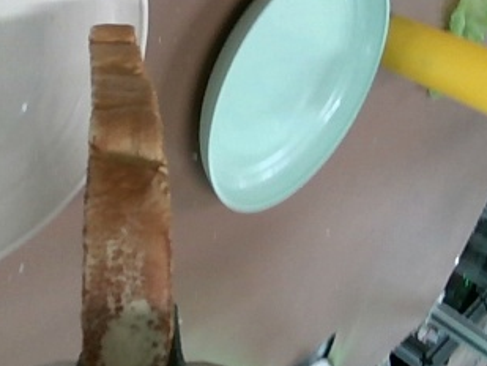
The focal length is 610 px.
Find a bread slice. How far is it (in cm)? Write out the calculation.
Pixel: (126, 232)
Endpoints: (84, 251), (169, 251)
Span in the image = 169 - 84 = 85 px
Actual span ≈ 1.6 cm
Depth = focal length * actual span / span in the image = 610 * 1.6 / 85 = 11.5 cm
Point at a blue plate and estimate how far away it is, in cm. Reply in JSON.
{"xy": [293, 71], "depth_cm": 46.3}
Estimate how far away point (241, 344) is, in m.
0.65
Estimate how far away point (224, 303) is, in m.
0.57
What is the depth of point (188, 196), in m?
0.45
